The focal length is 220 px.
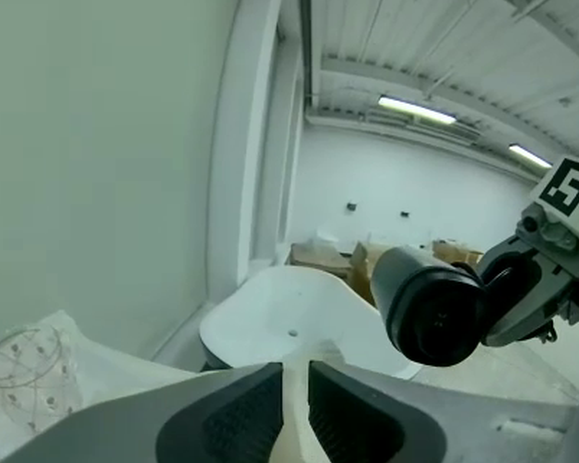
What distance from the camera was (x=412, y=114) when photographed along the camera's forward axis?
11.070ft

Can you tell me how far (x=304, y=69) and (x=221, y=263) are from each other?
2.834m

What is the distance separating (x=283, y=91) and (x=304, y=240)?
9.680ft

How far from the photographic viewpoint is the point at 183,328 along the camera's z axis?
0.804m

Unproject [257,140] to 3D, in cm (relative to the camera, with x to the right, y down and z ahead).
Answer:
(-17.3, -48.7, 112.0)

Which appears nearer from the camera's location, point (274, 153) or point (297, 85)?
point (274, 153)

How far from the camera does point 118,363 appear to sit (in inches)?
8.08

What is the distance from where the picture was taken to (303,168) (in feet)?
13.877

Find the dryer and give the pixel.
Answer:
[429, 304]

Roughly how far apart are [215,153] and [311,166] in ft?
11.329

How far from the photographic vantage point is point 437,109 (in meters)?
2.620

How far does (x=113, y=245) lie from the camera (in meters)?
0.468

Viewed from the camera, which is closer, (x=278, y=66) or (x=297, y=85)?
(x=278, y=66)

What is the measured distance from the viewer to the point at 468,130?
10.019 ft

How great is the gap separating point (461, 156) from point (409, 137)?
59.23 inches

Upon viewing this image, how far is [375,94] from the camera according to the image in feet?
10.152

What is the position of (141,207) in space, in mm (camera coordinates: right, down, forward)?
(-428, -76, 572)

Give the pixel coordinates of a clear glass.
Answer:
(28, 373)

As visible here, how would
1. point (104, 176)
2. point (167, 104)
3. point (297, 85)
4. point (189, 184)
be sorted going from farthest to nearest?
point (297, 85)
point (189, 184)
point (167, 104)
point (104, 176)
